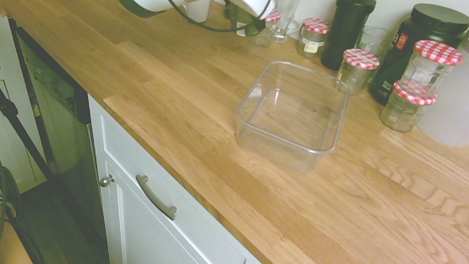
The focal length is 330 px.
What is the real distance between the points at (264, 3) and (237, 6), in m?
0.167
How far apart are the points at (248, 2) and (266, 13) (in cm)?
5.0
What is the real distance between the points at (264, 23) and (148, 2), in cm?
29.5
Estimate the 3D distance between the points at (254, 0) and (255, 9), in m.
0.018
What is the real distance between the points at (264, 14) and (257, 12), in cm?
2.0
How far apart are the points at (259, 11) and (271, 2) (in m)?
0.029
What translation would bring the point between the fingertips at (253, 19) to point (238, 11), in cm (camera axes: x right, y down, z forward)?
-3.1, -2.1, 0.9
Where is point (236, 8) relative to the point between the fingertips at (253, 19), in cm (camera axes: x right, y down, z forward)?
-3.8, -2.6, -0.3
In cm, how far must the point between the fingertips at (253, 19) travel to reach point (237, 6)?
4.7
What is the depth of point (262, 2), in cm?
57.1
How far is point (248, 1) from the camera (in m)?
0.559
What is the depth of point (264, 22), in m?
0.698
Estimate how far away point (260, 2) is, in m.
0.570
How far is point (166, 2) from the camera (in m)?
0.490
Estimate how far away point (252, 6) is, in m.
0.567
